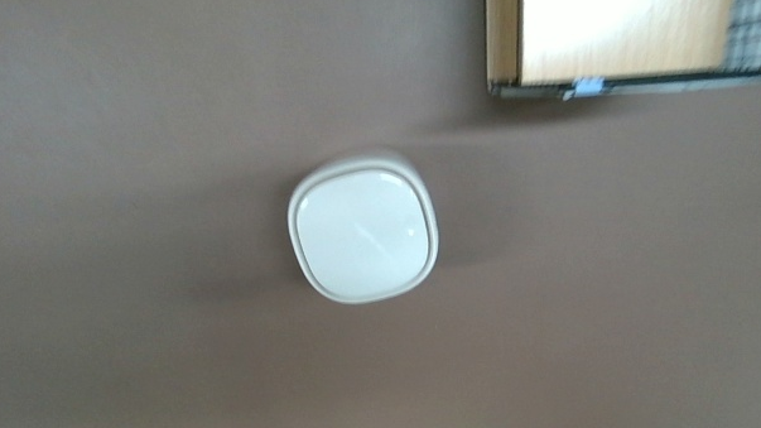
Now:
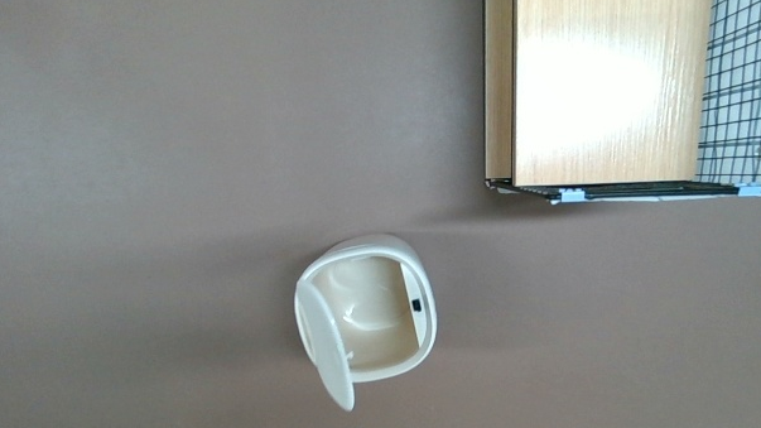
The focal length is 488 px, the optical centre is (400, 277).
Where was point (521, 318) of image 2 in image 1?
[527, 232]
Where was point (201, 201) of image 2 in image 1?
[180, 119]
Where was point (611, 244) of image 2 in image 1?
[622, 148]
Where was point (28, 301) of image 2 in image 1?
[11, 236]
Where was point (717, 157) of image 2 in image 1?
[752, 35]
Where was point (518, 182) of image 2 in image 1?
[525, 77]
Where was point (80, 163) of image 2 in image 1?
[42, 82]
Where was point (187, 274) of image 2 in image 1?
[174, 200]
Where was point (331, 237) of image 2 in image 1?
[323, 154]
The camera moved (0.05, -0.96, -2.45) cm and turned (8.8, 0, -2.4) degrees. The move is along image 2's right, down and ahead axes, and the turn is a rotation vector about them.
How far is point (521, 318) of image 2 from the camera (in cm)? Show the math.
Same point in image 1: (527, 232)
Lens distortion: small
With the camera's turn undone = (527, 232) rotated by (-8.8, 0, 2.4) degrees = (527, 312)
Disparity in x = 527 − 521 = 6 px, too small to triangulate
Estimated depth ≈ 61.7 cm
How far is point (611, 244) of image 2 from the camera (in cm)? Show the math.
Same point in image 1: (622, 148)
Lens distortion: small
With the camera's turn undone = (622, 148) rotated by (-8.8, 0, 2.4) degrees = (620, 235)
Disparity in x = 620 − 611 = 9 px, too small to triangulate
Estimated depth ≈ 59.6 cm
